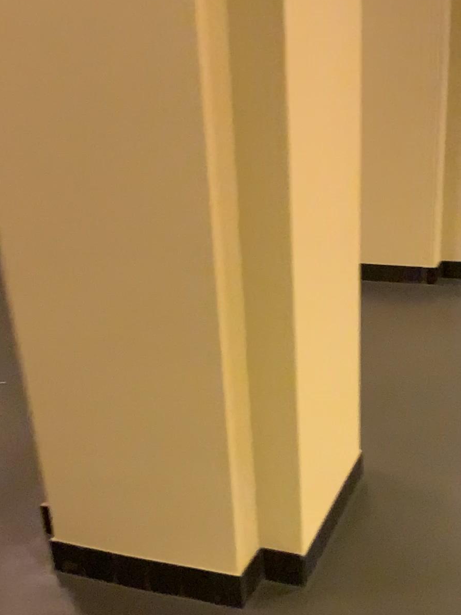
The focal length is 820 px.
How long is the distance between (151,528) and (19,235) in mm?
787

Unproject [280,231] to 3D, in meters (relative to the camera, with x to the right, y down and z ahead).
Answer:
(0.11, -0.16, 1.77)

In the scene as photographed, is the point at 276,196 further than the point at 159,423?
No

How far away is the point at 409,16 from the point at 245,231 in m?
2.63

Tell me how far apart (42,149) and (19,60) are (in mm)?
184

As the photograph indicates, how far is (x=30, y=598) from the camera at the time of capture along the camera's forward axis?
2.11 meters

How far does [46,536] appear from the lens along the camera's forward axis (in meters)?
2.32

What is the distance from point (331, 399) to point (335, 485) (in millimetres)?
257

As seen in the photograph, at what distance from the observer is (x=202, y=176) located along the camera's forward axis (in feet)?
5.51

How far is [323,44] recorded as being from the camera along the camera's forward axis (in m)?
1.86

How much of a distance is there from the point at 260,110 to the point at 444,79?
2.66 m

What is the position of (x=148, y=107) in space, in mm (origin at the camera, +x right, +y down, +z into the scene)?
(-163, -397, 1688)

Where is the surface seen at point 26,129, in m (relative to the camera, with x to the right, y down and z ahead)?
(-0.44, -0.38, 1.84)

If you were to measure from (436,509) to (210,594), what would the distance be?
0.74m

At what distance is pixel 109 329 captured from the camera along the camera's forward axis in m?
1.92

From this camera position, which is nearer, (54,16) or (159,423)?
(54,16)

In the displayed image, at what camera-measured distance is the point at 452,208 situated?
4.27m

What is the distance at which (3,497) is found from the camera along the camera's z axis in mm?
2602

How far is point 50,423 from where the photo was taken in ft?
6.83

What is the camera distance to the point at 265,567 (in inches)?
82.1
